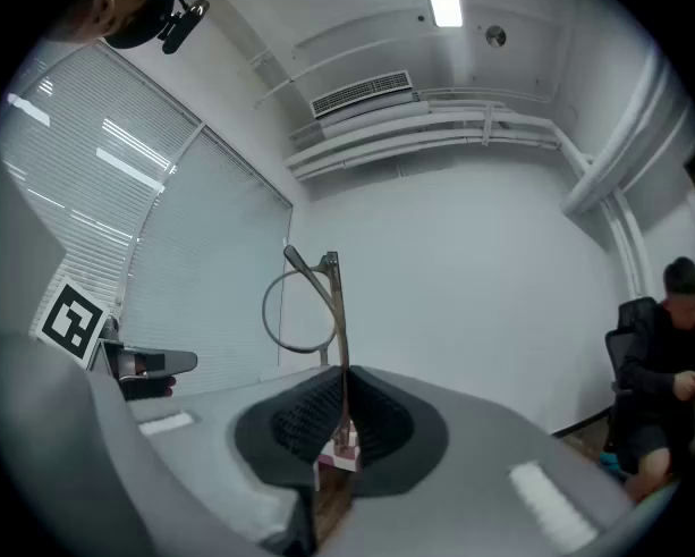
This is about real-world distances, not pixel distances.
What's the straight distance from pixel 373,134 over to pixel 226,254?
That's roughly 152.6 centimetres.
Guess how far pixel 226,254 is from the lens.
Roughly 97.0 centimetres.
Of the two, pixel 373,134 and pixel 226,150, which one is farther back?
Pixel 373,134, I'd say.
